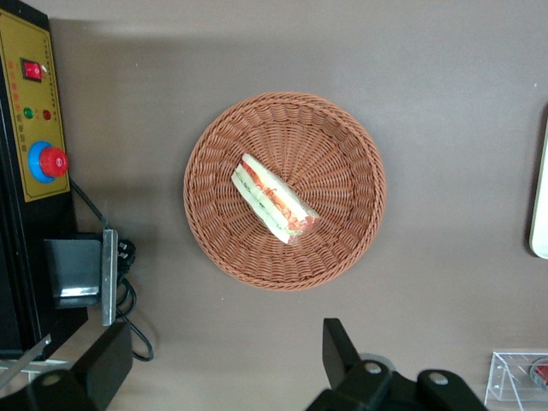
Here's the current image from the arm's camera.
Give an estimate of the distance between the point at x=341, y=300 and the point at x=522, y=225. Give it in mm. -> It's about 324 millimetres.
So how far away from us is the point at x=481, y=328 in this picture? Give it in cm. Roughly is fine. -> The point at x=481, y=328 sits about 59 centimetres away.
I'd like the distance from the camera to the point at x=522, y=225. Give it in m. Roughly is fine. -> 0.55 metres from the camera.
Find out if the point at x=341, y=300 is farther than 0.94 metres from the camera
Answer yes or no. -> no
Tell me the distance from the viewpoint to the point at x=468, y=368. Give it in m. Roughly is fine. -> Around 0.60 metres.
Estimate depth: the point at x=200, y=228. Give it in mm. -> Roughly 499 millimetres.
